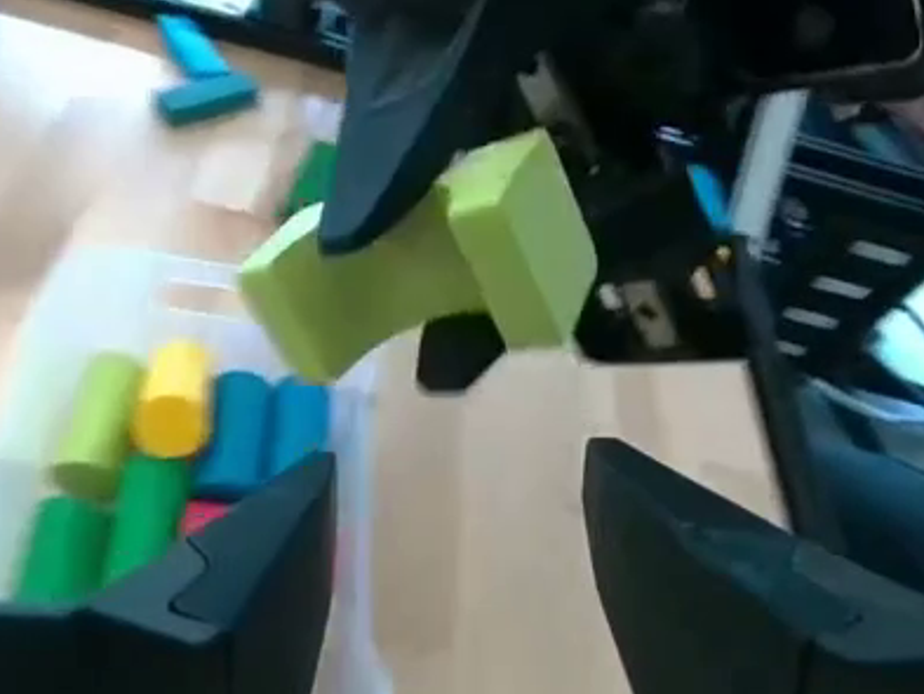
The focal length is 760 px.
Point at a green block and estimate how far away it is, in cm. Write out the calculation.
Position in the image: (69, 525)
Endpoints: (28, 545), (101, 564)
Size in pixels = sqrt((101 - 28)^2 + (564 - 545)^2) = 75 px
True size: about 2.8 cm
Distance from the camera = focal length * true size / size in pixels = 760 * 2.8 / 75 = 28.4 cm
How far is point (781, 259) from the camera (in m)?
0.674
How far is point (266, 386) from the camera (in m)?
0.363
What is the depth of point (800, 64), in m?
0.170
